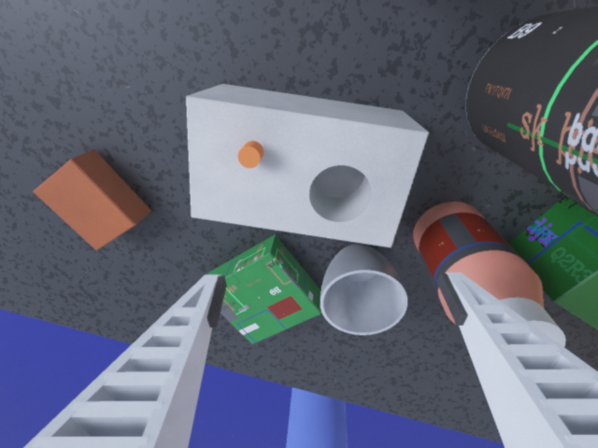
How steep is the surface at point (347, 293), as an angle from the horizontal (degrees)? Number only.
71

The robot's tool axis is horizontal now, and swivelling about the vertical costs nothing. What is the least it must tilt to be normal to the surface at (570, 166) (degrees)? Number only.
0

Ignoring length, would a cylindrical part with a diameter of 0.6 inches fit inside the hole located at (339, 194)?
Yep.

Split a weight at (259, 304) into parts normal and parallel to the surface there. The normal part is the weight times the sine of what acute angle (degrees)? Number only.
90

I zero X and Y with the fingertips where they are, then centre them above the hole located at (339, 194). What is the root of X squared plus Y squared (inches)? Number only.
0.5

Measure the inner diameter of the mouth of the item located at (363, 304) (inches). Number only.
1.9

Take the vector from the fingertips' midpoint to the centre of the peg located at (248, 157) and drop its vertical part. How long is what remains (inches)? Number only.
1.9

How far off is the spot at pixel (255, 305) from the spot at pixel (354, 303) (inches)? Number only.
2.7

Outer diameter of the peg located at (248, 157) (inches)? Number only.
0.4

